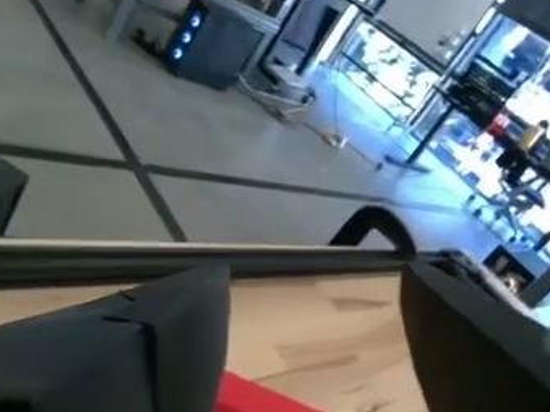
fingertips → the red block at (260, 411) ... 25.9 cm
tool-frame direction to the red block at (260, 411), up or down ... down
